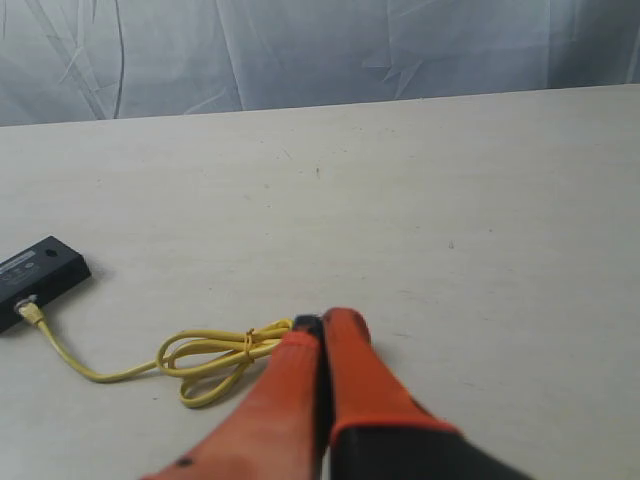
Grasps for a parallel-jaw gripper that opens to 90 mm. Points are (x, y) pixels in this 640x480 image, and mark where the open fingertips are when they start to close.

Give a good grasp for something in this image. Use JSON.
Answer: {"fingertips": [[212, 409], [239, 328]]}

